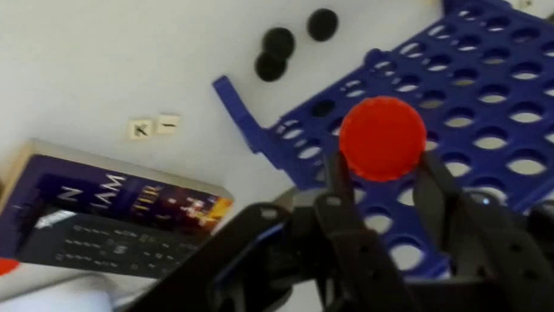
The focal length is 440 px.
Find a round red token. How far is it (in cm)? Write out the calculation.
Position in the image: (382, 139)
Edges: (363, 100), (402, 175)
Apparent span = sqrt((402 - 363)^2 + (175 - 100)^2) = 85 px
Actual span: about 3.2 cm
Distance = focal length * actual span / apparent span = 440 * 3.2 / 85 = 16.6 cm
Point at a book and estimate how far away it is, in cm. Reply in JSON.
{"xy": [73, 180], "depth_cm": 36.1}
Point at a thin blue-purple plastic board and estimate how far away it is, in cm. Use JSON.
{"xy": [526, 92], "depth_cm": 35.1}
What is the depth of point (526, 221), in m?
0.125
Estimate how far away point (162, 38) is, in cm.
35.6
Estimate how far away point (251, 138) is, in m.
0.405
